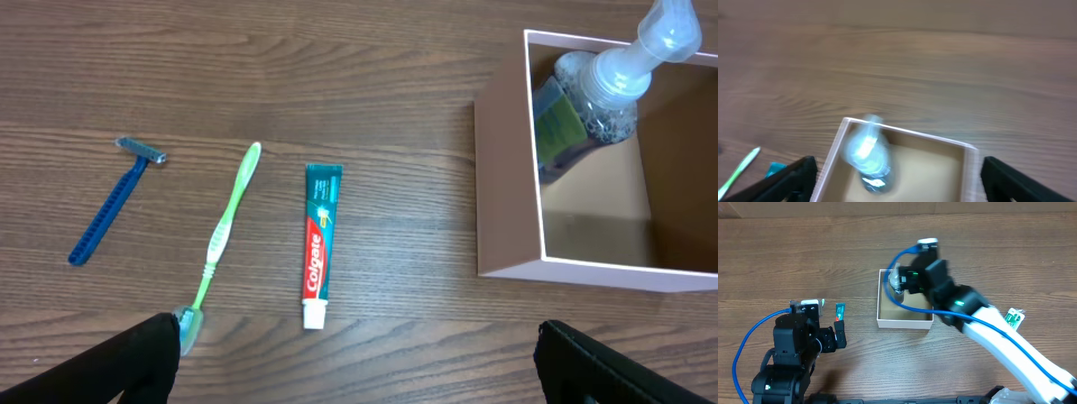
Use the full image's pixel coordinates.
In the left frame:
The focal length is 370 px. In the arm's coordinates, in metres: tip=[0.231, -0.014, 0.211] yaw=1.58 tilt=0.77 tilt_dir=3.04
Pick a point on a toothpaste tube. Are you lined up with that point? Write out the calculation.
Toothpaste tube: pixel (320, 247)
Spot straight below the gripper: (329, 323)
Offset right in the picture ≈ -0.011 m
Offset up in the picture ≈ 0.062 m
Picture right, in the arm's axes = (cos(yaw), sin(yaw)) = (cos(1.58), sin(1.58)) = (-0.009, 1.000)
Picture up, in the arm's axes = (-sin(yaw), cos(yaw)) = (-1.000, -0.009)
Move = offset right × picture right + offset up × picture up = -0.011 × (-0.009, 1.000) + 0.062 × (-1.000, -0.009) = (-0.062, -0.012) m
Goal = tip + move = (0.231, -0.014) + (-0.062, -0.012) = (0.169, -0.026) m
Distance to move = √((-0.062)² + (-0.012)²) = 0.063 m
Lined up (within 0.02 m)? 0.063 ≥ 0.02, so no
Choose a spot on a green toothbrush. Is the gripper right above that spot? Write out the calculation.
Green toothbrush: pixel (226, 229)
Spot straight below the gripper: (329, 323)
Offset right in the picture ≈ -0.092 m
Offset up in the picture ≈ 0.077 m
Picture right, in the arm's axes = (cos(yaw), sin(yaw)) = (cos(1.58), sin(1.58)) = (-0.009, 1.000)
Picture up, in the arm's axes = (-sin(yaw), cos(yaw)) = (-1.000, -0.009)
Move = offset right × picture right + offset up × picture up = -0.092 × (-0.009, 1.000) + 0.077 × (-1.000, -0.009) = (-0.076, -0.093) m
Goal = tip + move = (0.231, -0.014) + (-0.076, -0.093) = (0.155, -0.107) m
Distance to move = √((-0.076)² + (-0.093)²) = 0.120 m
Lined up (within 0.02 m)? 0.120 ≥ 0.02, so no
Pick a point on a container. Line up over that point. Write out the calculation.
Container: pixel (505, 191)
Spot straight below the gripper: (329, 323)
Offset right in the picture ≈ 0.135 m
Offset up in the picture ≈ 0.103 m
Picture right, in the arm's axes = (cos(yaw), sin(yaw)) = (cos(1.58), sin(1.58)) = (-0.009, 1.000)
Picture up, in the arm's axes = (-sin(yaw), cos(yaw)) = (-1.000, -0.009)
Move = offset right × picture right + offset up × picture up = 0.135 × (-0.009, 1.000) + 0.103 × (-1.000, -0.009) = (-0.104, 0.134) m
Goal = tip + move = (0.231, -0.014) + (-0.104, 0.134) = (0.127, 0.120) m
Distance to move = √((-0.104)² + 0.134²) = 0.170 m
Lined up before moving (within 0.02 m)? 0.170 ≥ 0.02, so no
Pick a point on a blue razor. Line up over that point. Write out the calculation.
Blue razor: pixel (113, 202)
Spot straight below the gripper: (329, 323)
Offset right in the picture ≈ -0.191 m
Offset up in the picture ≈ 0.098 m
Picture right, in the arm's axes = (cos(yaw), sin(yaw)) = (cos(1.58), sin(1.58)) = (-0.009, 1.000)
Picture up, in the arm's axes = (-sin(yaw), cos(yaw)) = (-1.000, -0.009)
Move = offset right × picture right + offset up × picture up = -0.191 × (-0.009, 1.000) + 0.098 × (-1.000, -0.009) = (-0.096, -0.192) m
Goal = tip + move = (0.231, -0.014) + (-0.096, -0.192) = (0.135, -0.206) m
Distance to move = √((-0.096)² + (-0.192)²) = 0.215 m
Lined up before moving (within 0.02 m)? 0.215 ≥ 0.02, so no
